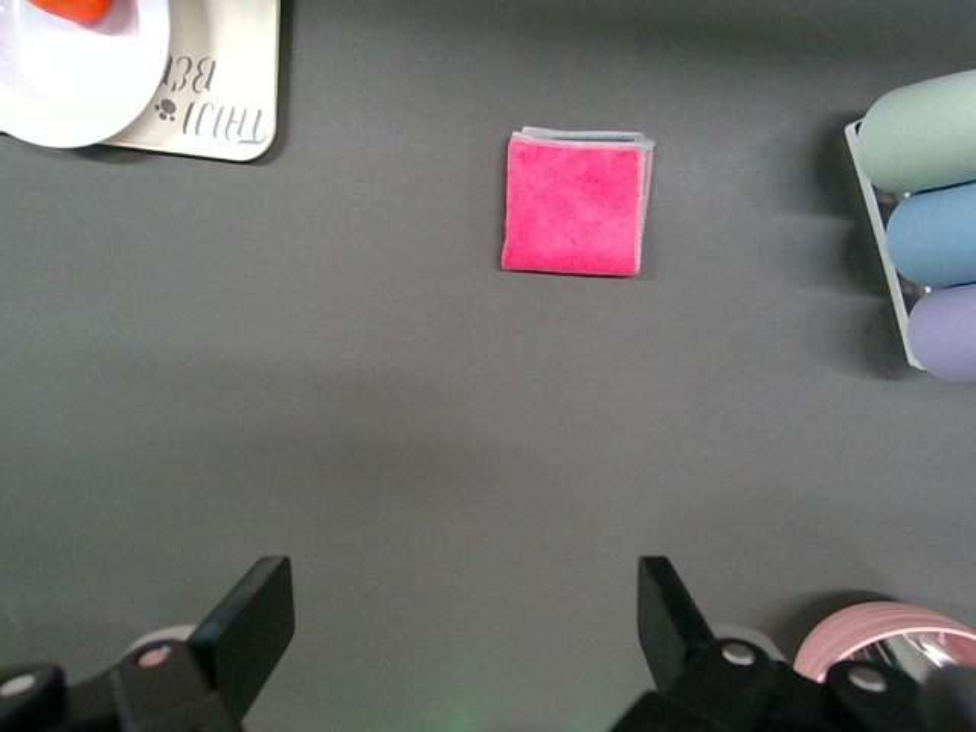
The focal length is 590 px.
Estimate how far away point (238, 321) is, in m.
0.574
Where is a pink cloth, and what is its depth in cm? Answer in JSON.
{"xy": [577, 186], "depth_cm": 50.2}
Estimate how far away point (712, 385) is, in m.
0.546
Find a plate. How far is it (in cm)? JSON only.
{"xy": [77, 83], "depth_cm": 53.5}
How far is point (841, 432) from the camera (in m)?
0.545
